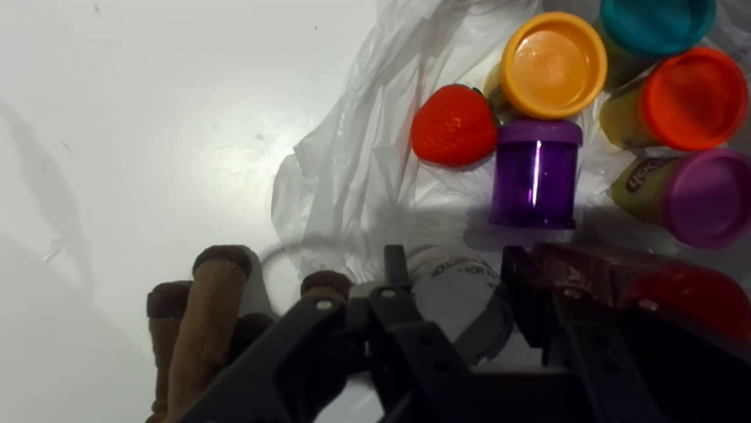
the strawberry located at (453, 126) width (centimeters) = 4.5
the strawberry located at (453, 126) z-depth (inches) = 8.8
